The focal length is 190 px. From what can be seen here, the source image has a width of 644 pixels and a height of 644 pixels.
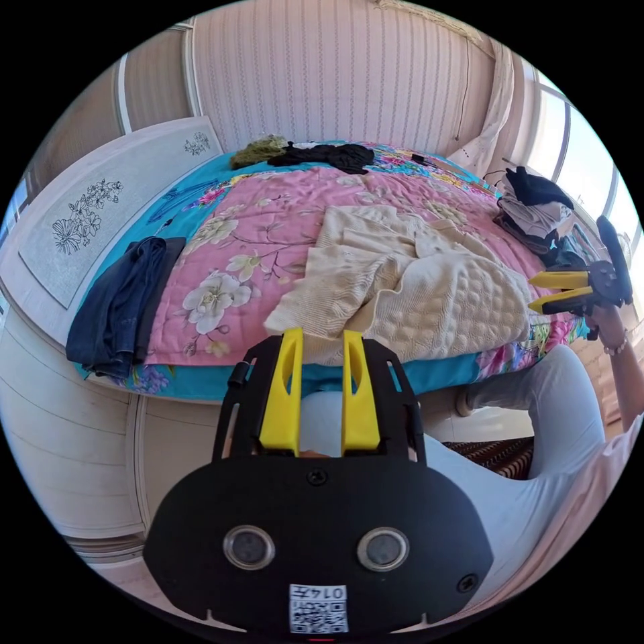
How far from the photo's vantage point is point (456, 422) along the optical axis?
0.67m

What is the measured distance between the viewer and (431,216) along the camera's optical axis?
1.455 ft

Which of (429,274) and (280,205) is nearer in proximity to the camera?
(429,274)

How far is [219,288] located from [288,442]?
0.31m

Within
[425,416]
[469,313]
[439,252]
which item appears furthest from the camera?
[425,416]

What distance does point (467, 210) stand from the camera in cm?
50.1

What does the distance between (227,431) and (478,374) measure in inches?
16.40

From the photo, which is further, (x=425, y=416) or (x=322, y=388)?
(x=425, y=416)

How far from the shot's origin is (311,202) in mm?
450

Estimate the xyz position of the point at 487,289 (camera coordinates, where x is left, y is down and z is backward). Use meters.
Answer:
(-0.281, -0.069, -0.248)

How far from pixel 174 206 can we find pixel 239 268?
73.4 cm

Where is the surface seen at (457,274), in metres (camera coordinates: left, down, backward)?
(-0.223, -0.091, -0.260)

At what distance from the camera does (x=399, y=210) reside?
0.45 metres

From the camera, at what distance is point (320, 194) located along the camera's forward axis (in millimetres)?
478

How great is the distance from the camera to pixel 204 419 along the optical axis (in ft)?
2.25

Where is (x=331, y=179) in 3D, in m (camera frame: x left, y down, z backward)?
(-0.025, -0.533, -0.548)

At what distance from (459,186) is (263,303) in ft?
3.99

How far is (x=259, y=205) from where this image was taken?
17.95 inches

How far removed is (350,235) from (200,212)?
56.4 centimetres

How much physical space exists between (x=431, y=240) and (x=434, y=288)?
0.614ft

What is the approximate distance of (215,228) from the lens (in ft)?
1.37

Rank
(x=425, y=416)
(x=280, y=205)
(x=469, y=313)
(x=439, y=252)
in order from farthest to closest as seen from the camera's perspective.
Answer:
(x=425, y=416), (x=280, y=205), (x=439, y=252), (x=469, y=313)

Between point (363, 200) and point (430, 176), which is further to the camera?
point (430, 176)
